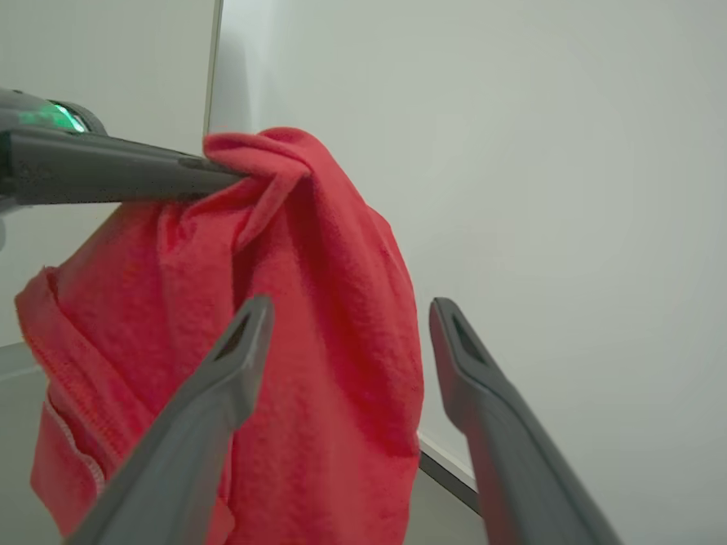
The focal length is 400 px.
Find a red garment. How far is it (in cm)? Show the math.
Position in the image: (124, 313)
Endpoints: (39, 361), (416, 329)
Span in the image = √((416 - 39)² + (361 - 329)²) = 378 px
Physical span ≈ 13.3 cm
Distance from the camera = focal length × physical span / span in the image = 400 × 13.3 / 378 = 14.1 cm
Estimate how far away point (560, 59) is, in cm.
52.0
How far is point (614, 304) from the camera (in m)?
0.522
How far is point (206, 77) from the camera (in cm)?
79.3
